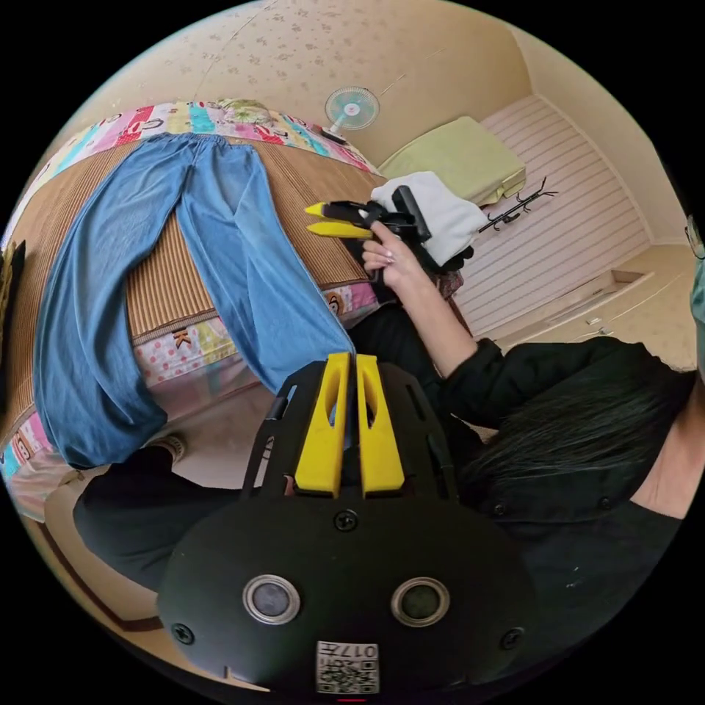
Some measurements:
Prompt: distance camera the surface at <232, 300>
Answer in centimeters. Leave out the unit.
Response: 30.9

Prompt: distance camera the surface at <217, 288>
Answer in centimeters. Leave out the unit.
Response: 30.3

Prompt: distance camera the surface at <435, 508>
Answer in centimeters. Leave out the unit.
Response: 4.8

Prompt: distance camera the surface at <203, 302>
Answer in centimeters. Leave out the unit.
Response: 29.3

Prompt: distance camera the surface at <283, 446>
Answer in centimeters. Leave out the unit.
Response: 7.1

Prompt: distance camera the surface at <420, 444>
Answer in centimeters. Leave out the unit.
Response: 7.4

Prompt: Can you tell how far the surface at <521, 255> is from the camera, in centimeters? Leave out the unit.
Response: 161.5

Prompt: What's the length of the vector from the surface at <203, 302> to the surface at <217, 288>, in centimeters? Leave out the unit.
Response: 3.5

